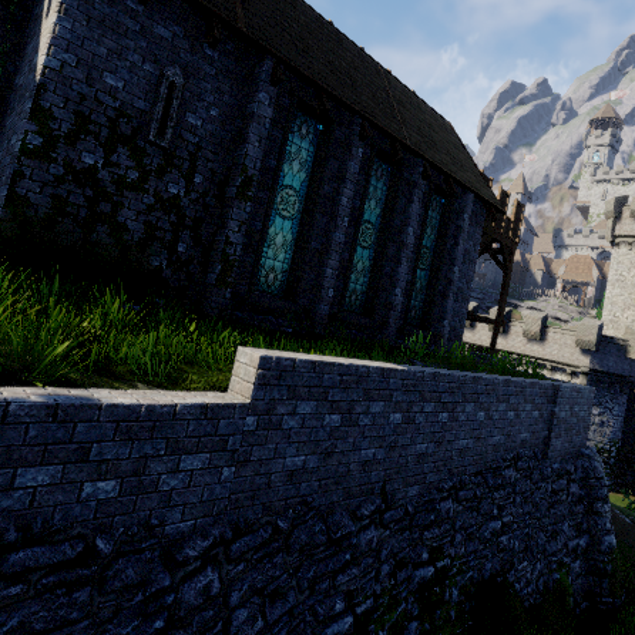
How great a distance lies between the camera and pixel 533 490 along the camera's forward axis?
1173cm

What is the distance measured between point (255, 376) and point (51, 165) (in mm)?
5461

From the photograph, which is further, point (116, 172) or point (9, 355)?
point (116, 172)

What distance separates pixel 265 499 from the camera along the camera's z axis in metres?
6.12

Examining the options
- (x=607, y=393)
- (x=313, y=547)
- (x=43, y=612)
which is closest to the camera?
(x=43, y=612)

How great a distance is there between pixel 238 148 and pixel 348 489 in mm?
7284

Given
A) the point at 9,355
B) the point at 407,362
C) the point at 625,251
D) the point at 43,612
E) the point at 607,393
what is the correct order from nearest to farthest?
the point at 43,612
the point at 9,355
the point at 407,362
the point at 607,393
the point at 625,251

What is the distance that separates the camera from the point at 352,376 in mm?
6868

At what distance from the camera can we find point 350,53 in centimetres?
1312

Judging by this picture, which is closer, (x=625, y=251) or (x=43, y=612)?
(x=43, y=612)

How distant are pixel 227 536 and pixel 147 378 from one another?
2.12 meters

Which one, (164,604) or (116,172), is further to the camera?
(116,172)

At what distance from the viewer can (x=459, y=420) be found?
30.1 feet

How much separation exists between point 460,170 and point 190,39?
1037 centimetres

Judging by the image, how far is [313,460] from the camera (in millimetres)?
6600

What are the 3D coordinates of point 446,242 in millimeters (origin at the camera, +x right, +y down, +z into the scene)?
(4519, -2638, 15439)

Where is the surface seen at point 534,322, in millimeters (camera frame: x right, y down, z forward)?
(17089, 312, 34877)

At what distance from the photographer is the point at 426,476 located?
8.63 metres

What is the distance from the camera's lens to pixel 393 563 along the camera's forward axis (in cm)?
794

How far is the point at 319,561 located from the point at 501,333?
3418cm

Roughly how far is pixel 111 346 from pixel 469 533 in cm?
786

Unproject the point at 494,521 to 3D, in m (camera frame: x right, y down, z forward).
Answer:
(3.96, 4.48, 10.33)

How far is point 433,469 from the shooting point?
8.77 meters
